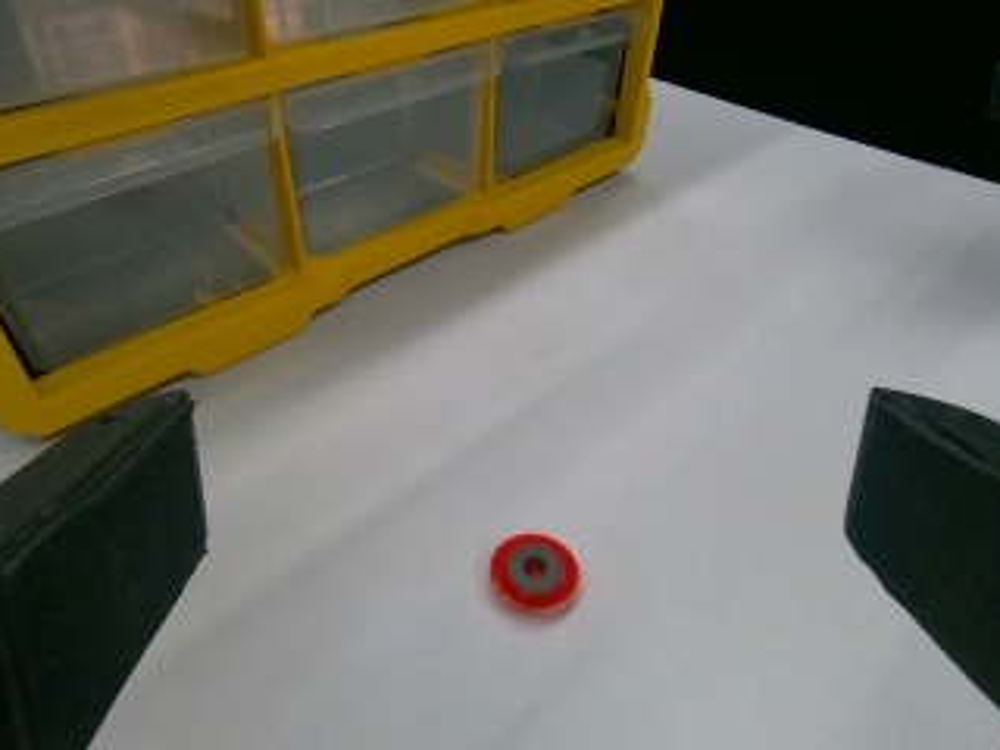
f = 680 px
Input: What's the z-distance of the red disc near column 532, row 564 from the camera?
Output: 22.5 cm.
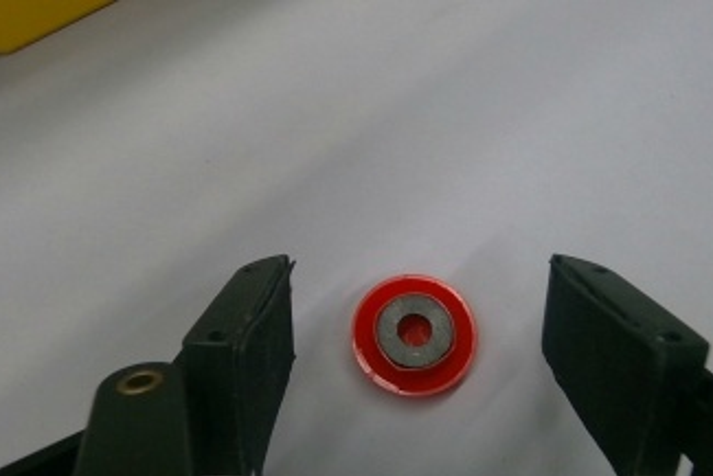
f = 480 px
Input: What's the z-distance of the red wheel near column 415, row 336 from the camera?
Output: 11.3 cm.
